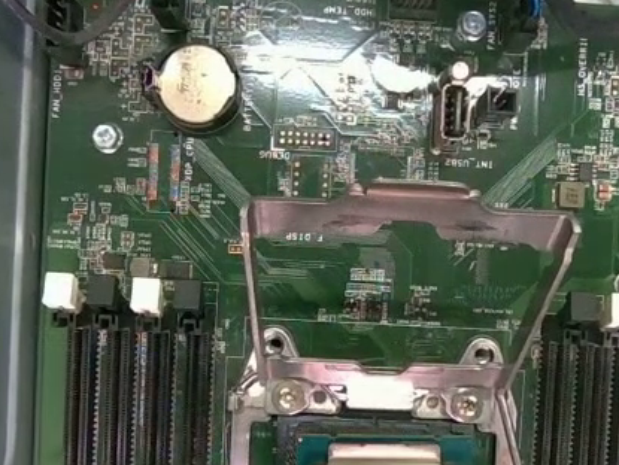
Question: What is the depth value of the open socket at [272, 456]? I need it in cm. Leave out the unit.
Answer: 15.4

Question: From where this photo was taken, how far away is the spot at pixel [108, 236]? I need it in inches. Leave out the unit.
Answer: 6.4

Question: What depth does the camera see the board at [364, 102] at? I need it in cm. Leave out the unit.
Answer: 16.1

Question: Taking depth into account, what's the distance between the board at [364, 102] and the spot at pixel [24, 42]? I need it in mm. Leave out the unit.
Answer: 88

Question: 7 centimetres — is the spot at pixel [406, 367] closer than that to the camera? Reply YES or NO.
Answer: NO

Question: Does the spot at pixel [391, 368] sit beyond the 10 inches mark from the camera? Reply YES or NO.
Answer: NO

